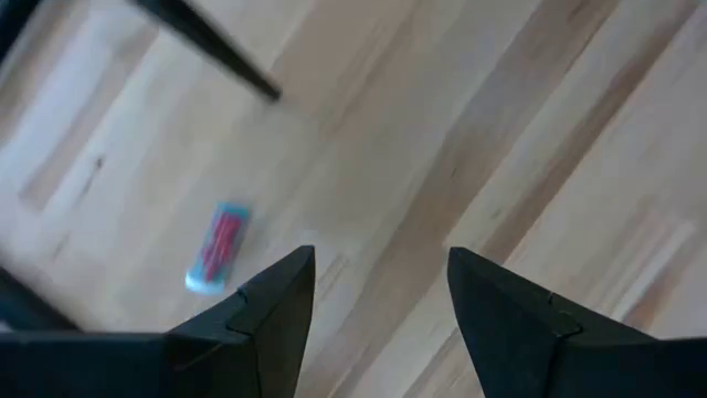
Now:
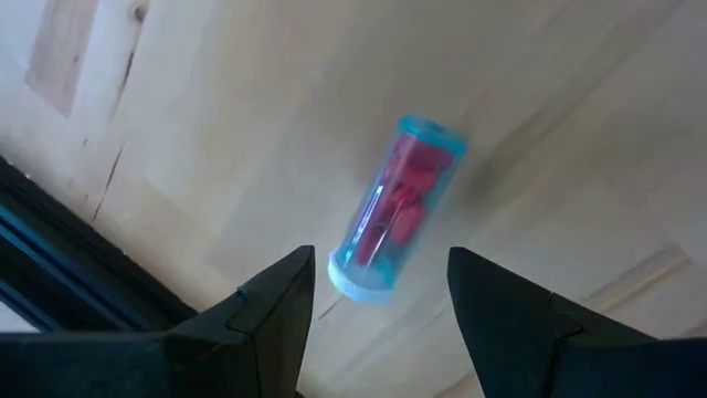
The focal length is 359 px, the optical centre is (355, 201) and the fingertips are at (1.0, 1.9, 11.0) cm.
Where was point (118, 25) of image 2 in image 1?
[86, 166]
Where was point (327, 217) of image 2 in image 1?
[187, 261]
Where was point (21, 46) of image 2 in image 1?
[22, 175]
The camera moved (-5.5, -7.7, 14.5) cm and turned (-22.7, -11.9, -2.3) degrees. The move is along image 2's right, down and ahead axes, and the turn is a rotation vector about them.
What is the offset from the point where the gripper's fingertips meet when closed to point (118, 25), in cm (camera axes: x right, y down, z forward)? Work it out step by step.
In image 1: (86, 166)
Lens distortion: small
With the camera's turn undone = (86, 166) rotated by (22.7, 11.9, 2.3) degrees = (168, 13)
Disparity in x = 168 - 118 = 50 px
Pixels from centre = 168 - 355 = -187 px
Depth = (focal length * move right - pixels from centre * move ahead) / disparity = (359 * (-5.5) - (-187) * 14.5) / 50 = (-1974.5 - (-2711.5)) / 50 = 737 / 50 = 14.7 cm
Right of the camera = (x - centre x) * depth / focal length = (118 - 355) * 14.7 / 359 = -9.7 cm
Down from the camera = (y - centre y) * depth / focal length = (25 - 201) * 14.7 / 359 = -7.2 cm
From the fingertips = (right, down, depth) - fingertips = (-9.7, -7.2, 14.7) - (1.0, 1.9, 11.0) = (-10.7, -9.1, 3.7) cm
Between the fingers? no
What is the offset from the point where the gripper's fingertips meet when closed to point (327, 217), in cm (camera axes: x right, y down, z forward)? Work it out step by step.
In image 1: (187, 261)
Lens distortion: small
With the camera's turn undone = (187, 261) rotated by (22.7, 11.9, 2.3) degrees = (270, 112)
Disparity in y = 112 - 217 = -105 px
Pixels from centre = 112 - 201 = -89 px
Depth = (focal length * move down - pixels from centre * move ahead) / disparity = (359 * (-7.7) - (-89) * 14.5) / (-105) = (-2764.3 - (-1290.5)) / (-105) = -1473.8 / (-105) = 14.0 cm
Right of the camera = (x - centre x) * depth / focal length = (327 - 355) * 14.0 / 359 = -1.1 cm
Down from the camera = (y - centre y) * depth / focal length = (217 - 201) * 14.0 / 359 = 0.6 cm
From the fingertips = (right, down, depth) - fingertips = (-1.1, 0.6, 14.0) - (1.0, 1.9, 11.0) = (-2.1, -1.3, 3.0) cm
Between the fingers? no
